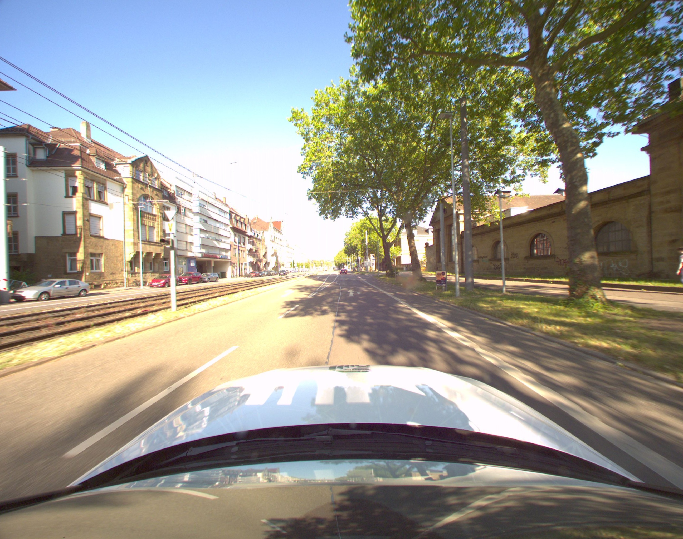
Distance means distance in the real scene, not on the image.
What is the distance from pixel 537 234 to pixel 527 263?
2.52m

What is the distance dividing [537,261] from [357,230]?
47291 mm

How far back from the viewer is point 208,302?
459 inches

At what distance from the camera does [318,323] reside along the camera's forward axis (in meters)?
7.23

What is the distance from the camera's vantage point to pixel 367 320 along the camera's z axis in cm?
762

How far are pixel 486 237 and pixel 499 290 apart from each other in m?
16.0

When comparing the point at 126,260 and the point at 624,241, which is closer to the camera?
the point at 624,241

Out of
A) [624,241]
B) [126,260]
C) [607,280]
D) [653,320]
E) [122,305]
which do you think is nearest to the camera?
[653,320]

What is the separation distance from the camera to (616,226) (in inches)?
595

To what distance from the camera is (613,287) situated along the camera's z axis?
11883 mm

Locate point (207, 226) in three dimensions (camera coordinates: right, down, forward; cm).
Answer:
(-2629, -774, 4831)

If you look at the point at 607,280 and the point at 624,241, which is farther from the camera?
the point at 624,241

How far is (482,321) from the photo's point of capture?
24.7 feet

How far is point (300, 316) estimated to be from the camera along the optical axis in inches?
326

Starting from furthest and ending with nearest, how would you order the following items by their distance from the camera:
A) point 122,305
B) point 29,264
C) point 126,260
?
point 126,260 → point 29,264 → point 122,305

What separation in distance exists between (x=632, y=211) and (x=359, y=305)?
53.3ft

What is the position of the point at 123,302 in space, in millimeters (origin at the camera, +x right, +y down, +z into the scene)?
(-12068, 1840, 13874)

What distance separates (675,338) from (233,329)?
29.7ft

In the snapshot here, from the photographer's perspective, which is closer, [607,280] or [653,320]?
[653,320]

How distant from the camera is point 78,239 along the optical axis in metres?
24.6

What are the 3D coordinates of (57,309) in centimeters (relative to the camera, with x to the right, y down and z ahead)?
(-1272, 183, 1124)

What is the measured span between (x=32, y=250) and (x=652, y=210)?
4662cm

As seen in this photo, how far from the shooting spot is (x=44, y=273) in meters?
24.4
